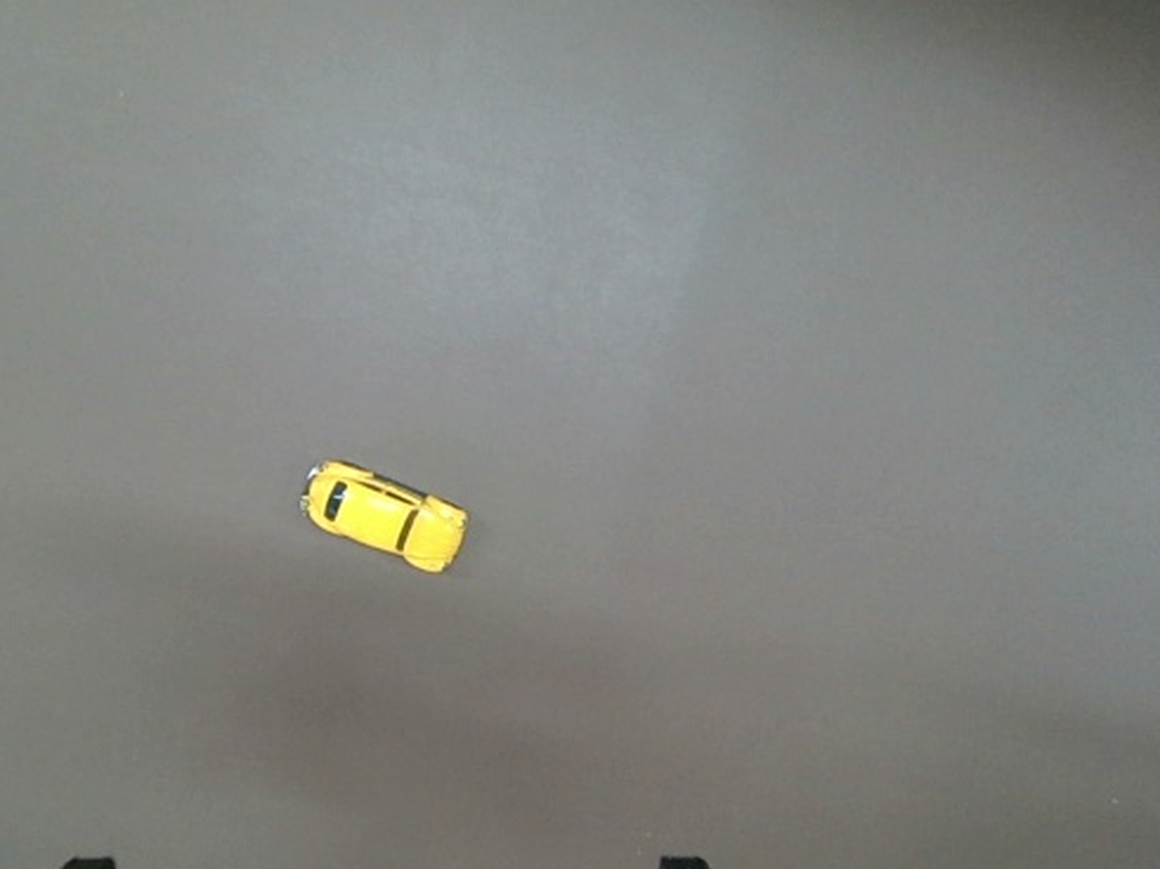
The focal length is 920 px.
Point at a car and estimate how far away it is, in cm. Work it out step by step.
Position in the image: (350, 501)
Edge pixels: (309, 484), (459, 545)
Span in the image = sqrt((459 - 309)**2 + (545 - 484)**2) = 162 px
True span ~ 10.7 cm
Depth = focal length * true span / span in the image = 920 * 10.7 / 162 = 60.8 cm
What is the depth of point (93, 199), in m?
0.587
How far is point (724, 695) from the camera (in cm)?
64.7
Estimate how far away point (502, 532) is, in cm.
62.6
